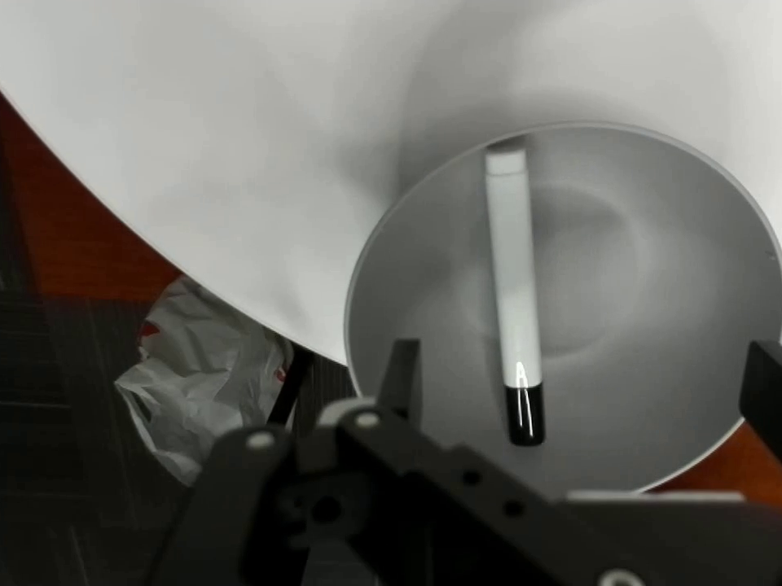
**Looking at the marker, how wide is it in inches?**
0.7 inches.

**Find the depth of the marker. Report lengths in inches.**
10.0 inches.

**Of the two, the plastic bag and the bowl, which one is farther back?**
The plastic bag.

